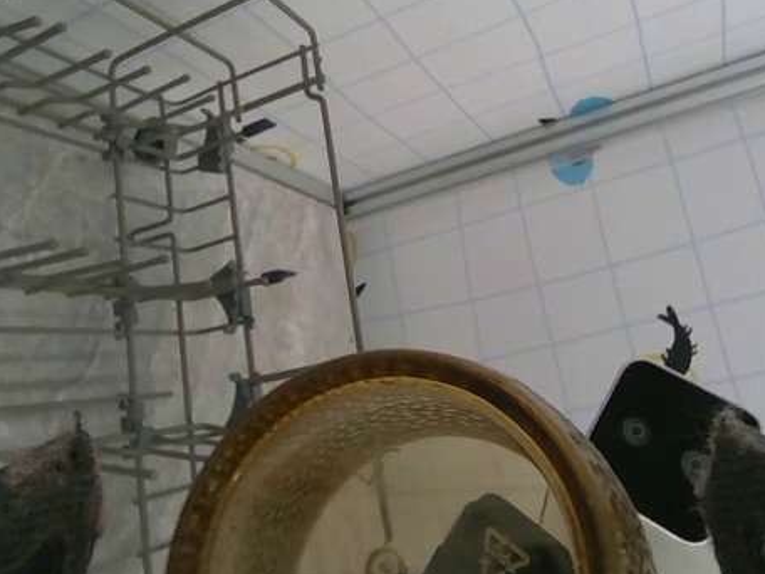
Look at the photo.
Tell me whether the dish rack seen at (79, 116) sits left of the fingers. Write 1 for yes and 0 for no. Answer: 1
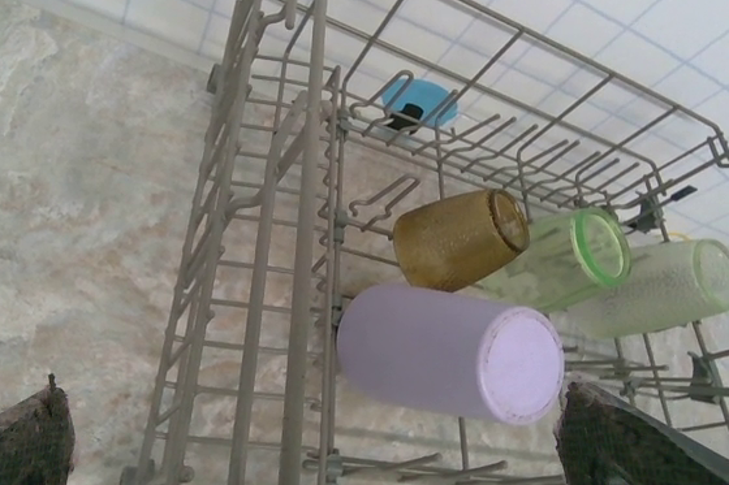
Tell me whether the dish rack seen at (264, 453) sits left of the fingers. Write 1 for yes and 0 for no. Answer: 1
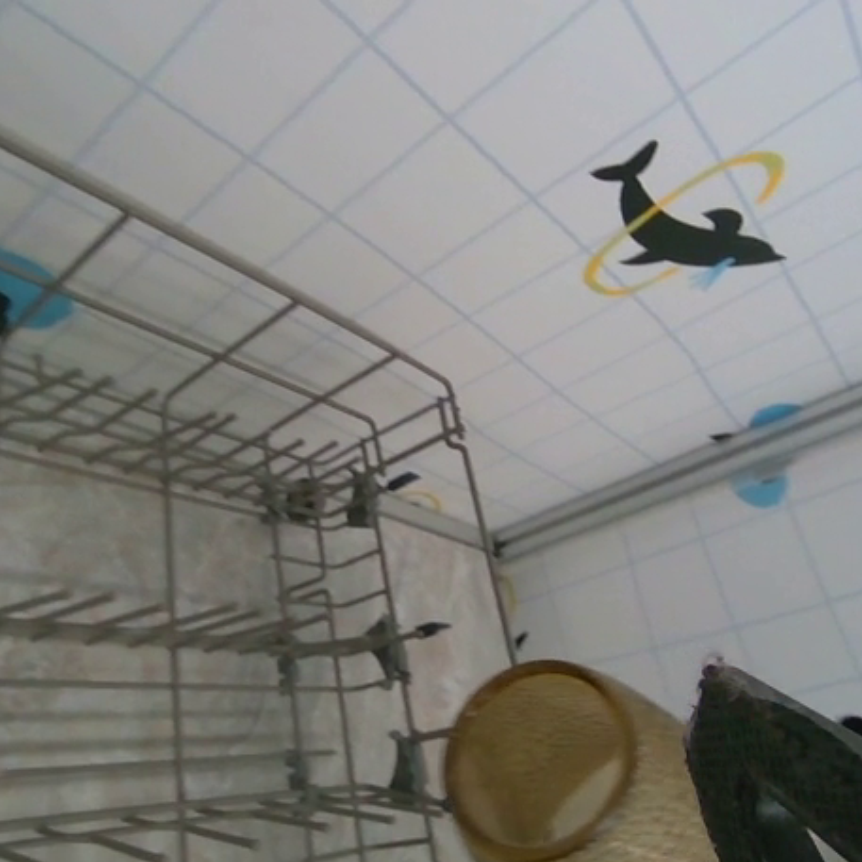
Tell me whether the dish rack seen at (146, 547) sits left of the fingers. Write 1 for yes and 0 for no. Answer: 1
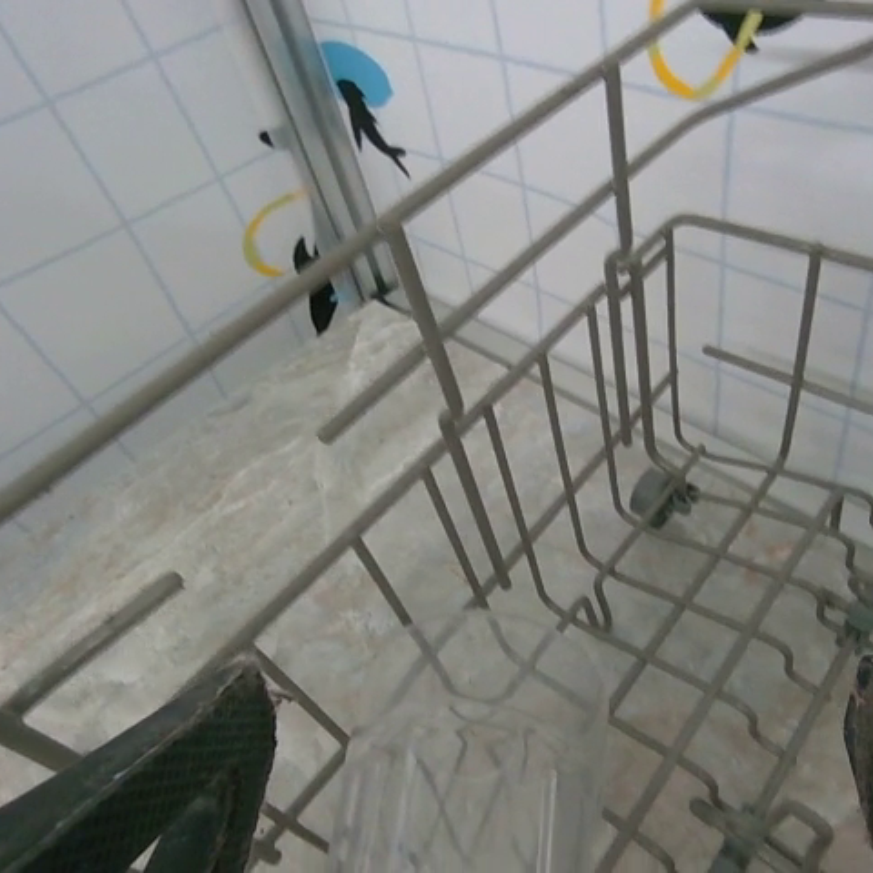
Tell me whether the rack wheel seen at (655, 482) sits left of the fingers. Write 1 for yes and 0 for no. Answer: 0
